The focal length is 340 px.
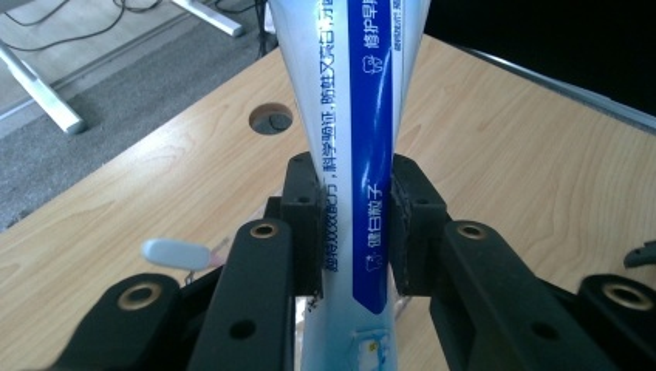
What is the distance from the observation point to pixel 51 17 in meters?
1.504

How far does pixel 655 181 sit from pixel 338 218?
404 millimetres

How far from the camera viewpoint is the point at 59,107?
3.847 feet

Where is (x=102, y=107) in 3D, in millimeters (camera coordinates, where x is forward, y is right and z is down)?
(1232, -832, -290)

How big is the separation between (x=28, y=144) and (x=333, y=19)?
1.474 metres

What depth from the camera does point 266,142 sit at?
355 mm

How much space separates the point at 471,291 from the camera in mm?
61

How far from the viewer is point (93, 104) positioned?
1.238m

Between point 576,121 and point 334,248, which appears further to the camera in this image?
point 576,121

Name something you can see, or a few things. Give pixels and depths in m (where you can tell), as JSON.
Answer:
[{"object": "tube", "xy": [351, 91], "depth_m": 0.085}, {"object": "pinkish stem", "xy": [215, 258]}]

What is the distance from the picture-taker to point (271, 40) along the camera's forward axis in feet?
4.599

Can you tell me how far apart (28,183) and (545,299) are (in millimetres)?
1406

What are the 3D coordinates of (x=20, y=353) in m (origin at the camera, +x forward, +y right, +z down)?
(0.247, -0.227, 0.124)

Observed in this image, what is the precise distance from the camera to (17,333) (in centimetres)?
25.4

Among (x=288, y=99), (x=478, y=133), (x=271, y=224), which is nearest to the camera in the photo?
(x=271, y=224)

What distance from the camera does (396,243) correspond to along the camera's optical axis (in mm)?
85

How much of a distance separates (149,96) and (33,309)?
1.176 m

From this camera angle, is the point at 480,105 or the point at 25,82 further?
the point at 25,82
